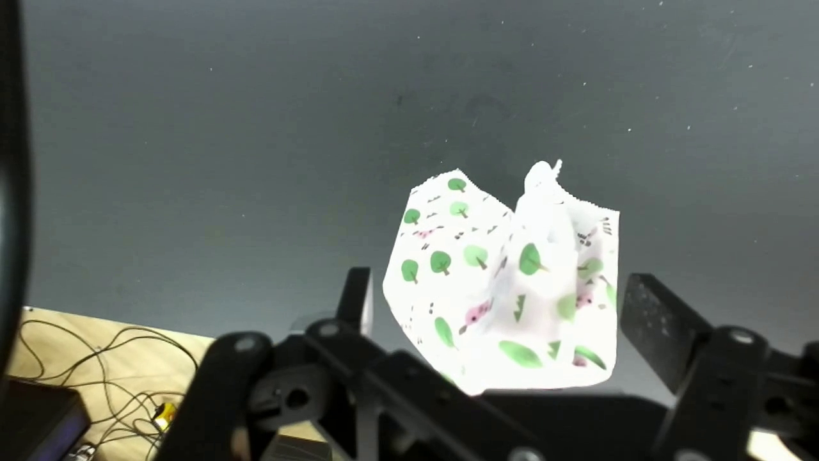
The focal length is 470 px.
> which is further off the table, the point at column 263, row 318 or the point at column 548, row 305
the point at column 548, row 305
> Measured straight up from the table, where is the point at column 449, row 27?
0 millimeters
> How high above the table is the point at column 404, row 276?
187 millimeters
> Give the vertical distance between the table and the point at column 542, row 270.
236 millimeters
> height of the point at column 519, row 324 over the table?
252 millimeters
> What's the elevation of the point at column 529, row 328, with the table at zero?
253 millimeters
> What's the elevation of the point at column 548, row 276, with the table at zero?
238 millimeters
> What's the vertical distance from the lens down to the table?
400 millimeters
